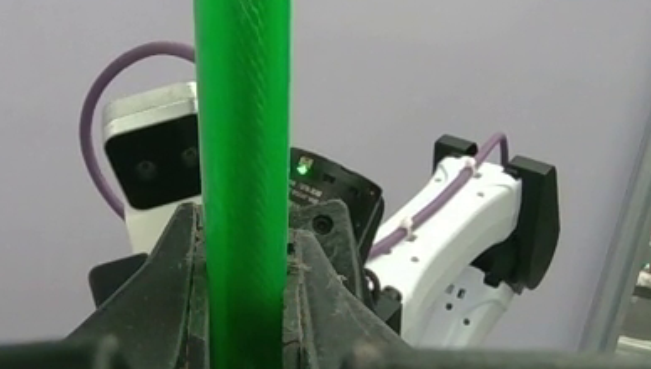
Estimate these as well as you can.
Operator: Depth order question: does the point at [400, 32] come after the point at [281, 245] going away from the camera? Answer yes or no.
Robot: yes
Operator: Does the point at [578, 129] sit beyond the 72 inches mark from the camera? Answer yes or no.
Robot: no
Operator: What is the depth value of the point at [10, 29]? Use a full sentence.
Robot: The camera is separated from the point at [10, 29] by 33.0 inches.
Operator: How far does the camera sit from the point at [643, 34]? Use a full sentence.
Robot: The range from the camera to the point at [643, 34] is 31.8 inches.
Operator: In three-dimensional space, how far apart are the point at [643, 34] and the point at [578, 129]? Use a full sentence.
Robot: A straight line from the point at [643, 34] to the point at [578, 129] would be 4.9 inches long.
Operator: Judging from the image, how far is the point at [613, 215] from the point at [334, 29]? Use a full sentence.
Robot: The vector from the point at [613, 215] to the point at [334, 29] has a length of 15.0 inches.
